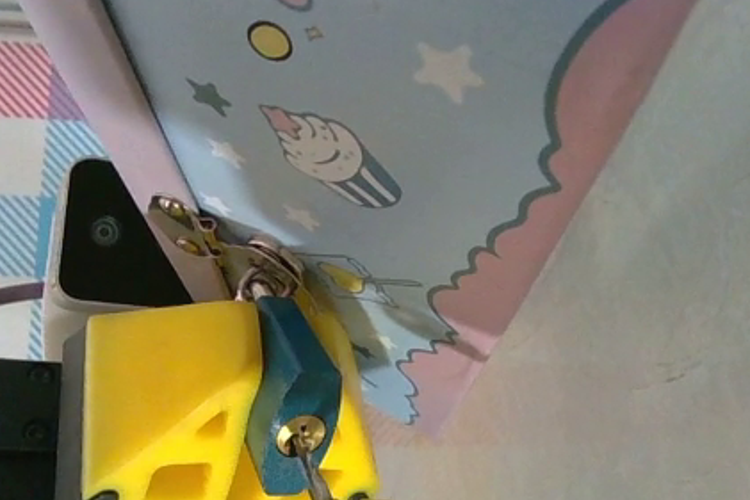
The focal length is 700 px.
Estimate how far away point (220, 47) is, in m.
0.080
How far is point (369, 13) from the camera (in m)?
0.066
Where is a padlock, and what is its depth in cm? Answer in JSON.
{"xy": [294, 383], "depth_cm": 10.9}
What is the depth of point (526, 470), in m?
0.286
